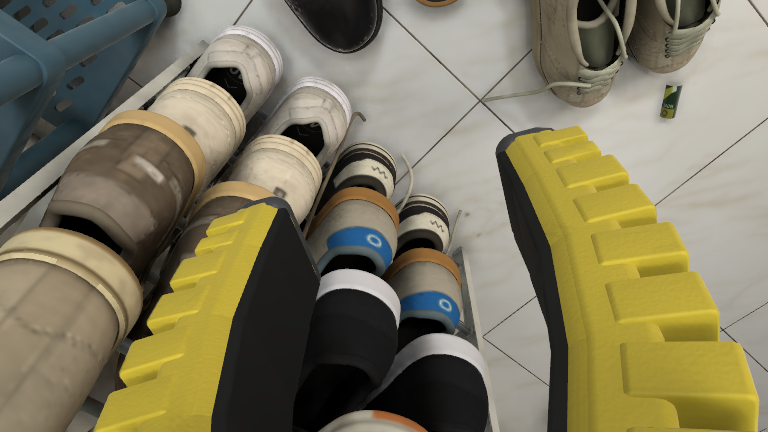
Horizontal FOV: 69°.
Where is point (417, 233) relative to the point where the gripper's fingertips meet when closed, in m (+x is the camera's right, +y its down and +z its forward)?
(0.038, 0.020, 0.572)

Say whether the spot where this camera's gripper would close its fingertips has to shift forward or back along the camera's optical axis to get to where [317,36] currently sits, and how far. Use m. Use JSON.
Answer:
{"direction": "forward", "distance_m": 0.500}

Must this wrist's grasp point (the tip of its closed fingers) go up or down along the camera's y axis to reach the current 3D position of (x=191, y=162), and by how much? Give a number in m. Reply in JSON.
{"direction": "up", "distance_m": 0.043}

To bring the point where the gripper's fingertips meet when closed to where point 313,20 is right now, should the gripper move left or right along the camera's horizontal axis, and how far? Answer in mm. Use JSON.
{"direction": "left", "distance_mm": 83}

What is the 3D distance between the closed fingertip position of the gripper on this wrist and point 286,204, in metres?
0.03

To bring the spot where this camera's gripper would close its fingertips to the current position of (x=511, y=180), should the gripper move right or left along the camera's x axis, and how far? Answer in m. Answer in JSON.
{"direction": "right", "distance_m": 0.022}

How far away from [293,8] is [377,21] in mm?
98

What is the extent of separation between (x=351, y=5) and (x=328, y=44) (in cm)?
5.5

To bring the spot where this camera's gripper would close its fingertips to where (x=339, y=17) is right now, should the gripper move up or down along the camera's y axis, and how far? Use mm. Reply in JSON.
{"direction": "up", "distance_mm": 222}

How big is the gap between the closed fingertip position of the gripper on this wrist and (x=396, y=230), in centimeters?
47.1

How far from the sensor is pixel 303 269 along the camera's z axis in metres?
0.14

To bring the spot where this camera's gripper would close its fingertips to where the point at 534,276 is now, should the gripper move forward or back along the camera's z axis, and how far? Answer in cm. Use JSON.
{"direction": "back", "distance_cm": 2.7}

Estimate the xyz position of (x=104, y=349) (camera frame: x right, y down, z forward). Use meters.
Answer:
(-0.147, 0.070, 0.292)

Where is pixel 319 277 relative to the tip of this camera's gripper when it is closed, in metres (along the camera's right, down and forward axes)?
(-0.022, 0.015, 0.011)

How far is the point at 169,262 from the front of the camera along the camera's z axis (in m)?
0.41

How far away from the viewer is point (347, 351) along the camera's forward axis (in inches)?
16.61

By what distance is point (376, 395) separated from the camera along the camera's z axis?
543mm

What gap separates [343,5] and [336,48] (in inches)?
2.10

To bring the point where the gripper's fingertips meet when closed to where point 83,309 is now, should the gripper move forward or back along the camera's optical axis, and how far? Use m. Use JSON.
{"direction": "forward", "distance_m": 0.142}

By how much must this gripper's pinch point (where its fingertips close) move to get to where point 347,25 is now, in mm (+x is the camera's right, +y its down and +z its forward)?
(-45, -215, 479)
